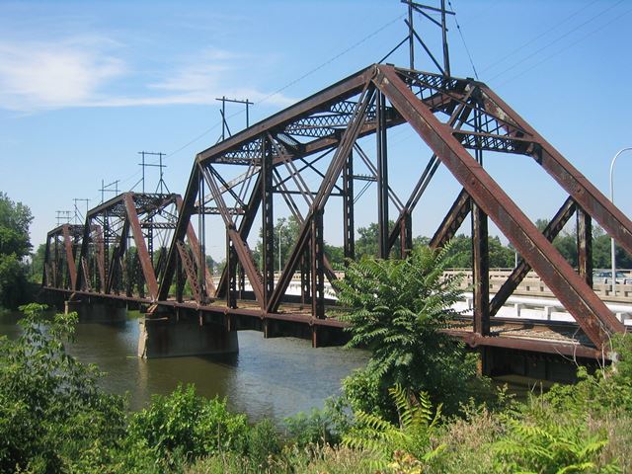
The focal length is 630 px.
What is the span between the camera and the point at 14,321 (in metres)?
63.4

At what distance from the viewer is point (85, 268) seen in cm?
6156

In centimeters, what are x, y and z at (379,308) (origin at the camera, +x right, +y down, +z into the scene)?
(117, 132, 1152)

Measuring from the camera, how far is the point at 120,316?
63719 mm

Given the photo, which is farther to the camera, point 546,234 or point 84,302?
point 84,302

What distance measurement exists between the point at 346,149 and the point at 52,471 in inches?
483

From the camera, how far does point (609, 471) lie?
15.1 ft

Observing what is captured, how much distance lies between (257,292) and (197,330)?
520 inches

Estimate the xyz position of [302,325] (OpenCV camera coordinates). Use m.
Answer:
(-0.46, 3.04, 21.52)

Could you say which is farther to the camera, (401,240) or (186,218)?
(186,218)

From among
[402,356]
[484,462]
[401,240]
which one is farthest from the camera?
[401,240]

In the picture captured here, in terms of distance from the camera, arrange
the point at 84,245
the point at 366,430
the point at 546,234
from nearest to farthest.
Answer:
1. the point at 366,430
2. the point at 546,234
3. the point at 84,245

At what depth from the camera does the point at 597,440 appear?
5.28 meters

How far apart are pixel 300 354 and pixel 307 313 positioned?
12.9 m

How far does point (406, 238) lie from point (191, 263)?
1553cm

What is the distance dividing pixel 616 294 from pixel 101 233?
47729mm

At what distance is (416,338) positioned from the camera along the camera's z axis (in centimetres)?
1113

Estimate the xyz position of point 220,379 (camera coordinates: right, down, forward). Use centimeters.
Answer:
(-424, 635, 2786)

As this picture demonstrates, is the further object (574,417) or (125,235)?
(125,235)

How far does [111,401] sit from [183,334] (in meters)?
24.1

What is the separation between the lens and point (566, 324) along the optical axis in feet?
48.8

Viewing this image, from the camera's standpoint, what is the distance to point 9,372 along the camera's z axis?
924 cm

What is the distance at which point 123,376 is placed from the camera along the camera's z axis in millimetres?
29297
